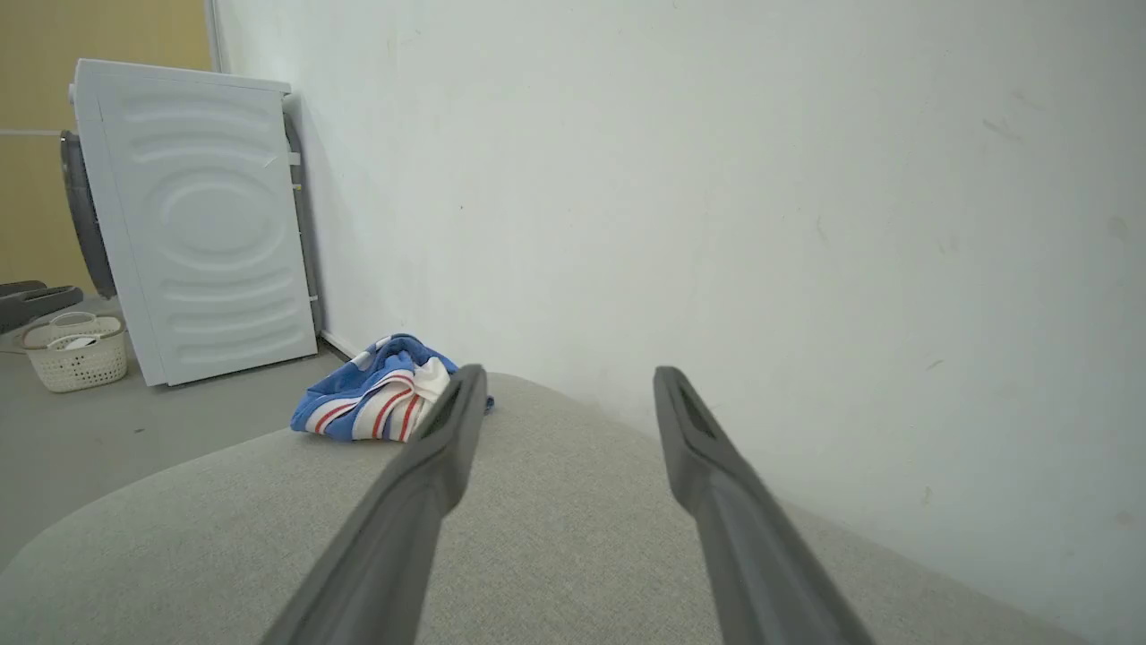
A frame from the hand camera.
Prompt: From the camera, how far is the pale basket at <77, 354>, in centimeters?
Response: Maybe 134.2 centimeters.

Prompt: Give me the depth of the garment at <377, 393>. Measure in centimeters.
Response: Roughly 42.9 centimeters from the viewpoint.

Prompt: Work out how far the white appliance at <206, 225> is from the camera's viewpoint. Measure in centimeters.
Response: I'd say 129.6 centimeters.

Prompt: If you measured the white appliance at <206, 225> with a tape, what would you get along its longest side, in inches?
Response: Around 35.9 inches, longest side.

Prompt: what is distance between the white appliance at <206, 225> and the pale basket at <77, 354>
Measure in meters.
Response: The distance is about 0.624 meters.

